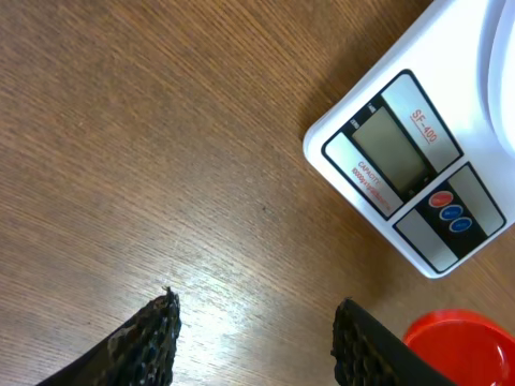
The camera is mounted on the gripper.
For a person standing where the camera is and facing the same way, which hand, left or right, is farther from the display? Left.
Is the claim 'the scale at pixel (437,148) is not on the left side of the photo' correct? Yes.
